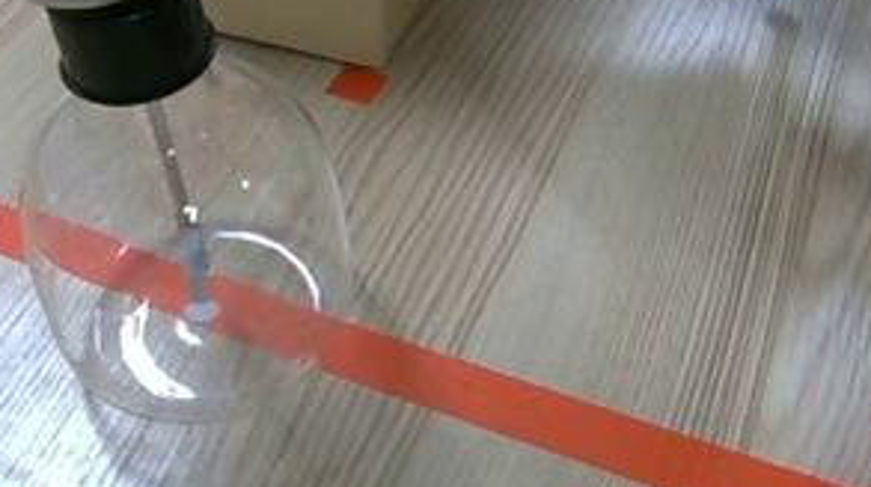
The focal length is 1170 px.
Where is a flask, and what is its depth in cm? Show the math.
Location: (182, 209)
Opposite edges: (24, 184), (298, 105)
Span in the image = sqrt((298 - 24)^2 + (184 - 105)^2) = 285 px
Real span ≈ 7.8 cm
Depth = focal length * real span / span in the image = 1170 * 7.8 / 285 = 32.0 cm
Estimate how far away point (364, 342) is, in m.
0.37
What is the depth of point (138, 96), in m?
0.29
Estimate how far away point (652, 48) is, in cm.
46.0
